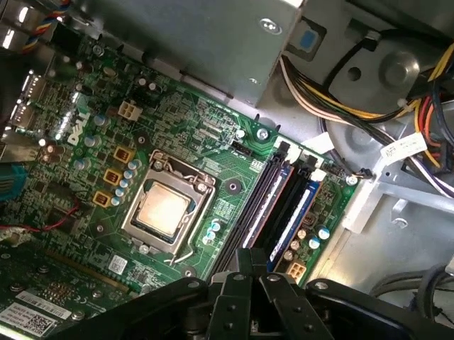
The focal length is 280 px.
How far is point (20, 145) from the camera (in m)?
0.191
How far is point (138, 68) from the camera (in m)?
0.200
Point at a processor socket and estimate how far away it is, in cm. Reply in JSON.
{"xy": [174, 197], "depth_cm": 20.3}
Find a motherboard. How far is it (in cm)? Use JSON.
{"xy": [152, 180], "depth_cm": 20.4}
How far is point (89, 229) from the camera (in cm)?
21.3
